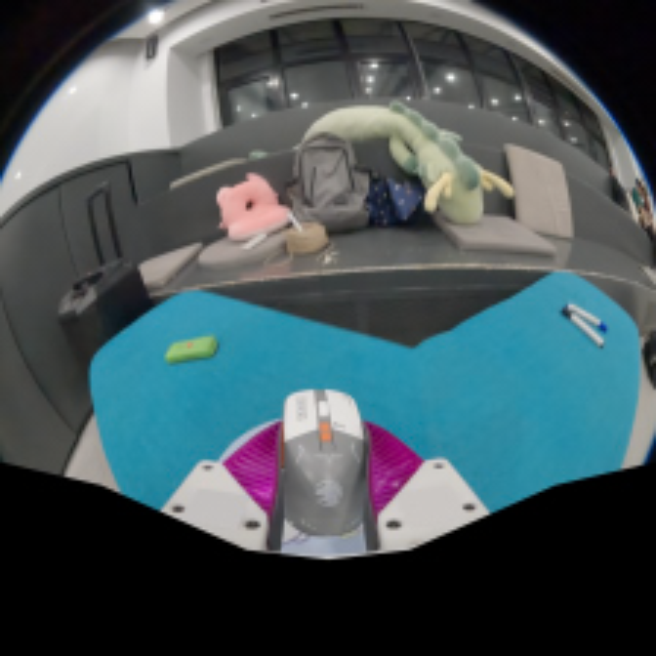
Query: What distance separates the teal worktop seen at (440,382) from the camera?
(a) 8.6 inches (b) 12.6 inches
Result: b
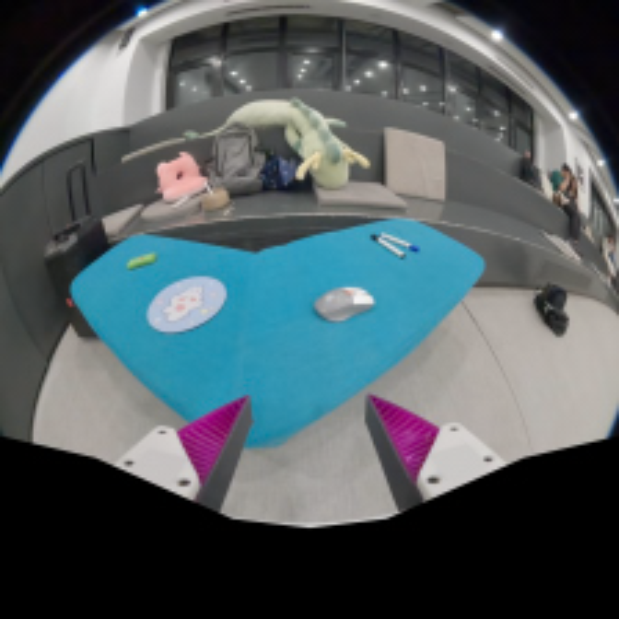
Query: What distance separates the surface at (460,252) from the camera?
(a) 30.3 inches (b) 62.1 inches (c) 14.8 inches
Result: a
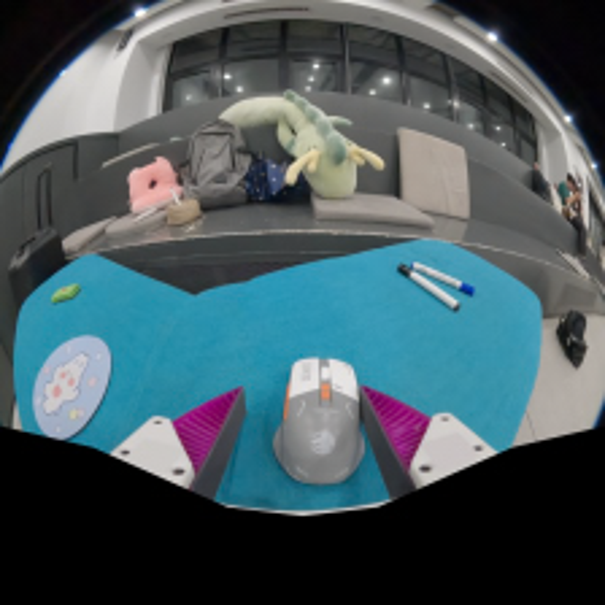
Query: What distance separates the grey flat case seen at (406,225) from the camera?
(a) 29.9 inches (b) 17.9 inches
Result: a
